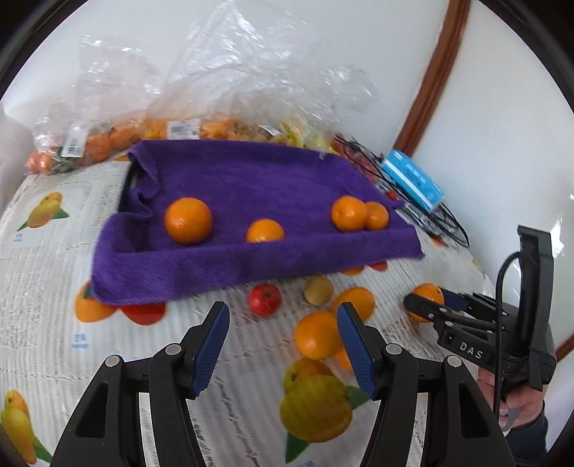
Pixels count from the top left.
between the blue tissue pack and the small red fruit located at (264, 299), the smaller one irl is the small red fruit.
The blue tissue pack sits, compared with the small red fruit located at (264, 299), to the right in the photo.
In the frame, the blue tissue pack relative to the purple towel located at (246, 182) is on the right.
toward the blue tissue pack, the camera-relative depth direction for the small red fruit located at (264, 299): farther
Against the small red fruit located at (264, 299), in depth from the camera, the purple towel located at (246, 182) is farther.
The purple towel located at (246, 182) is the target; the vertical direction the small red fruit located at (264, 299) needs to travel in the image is up.
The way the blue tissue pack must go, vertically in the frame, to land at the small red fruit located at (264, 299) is down.
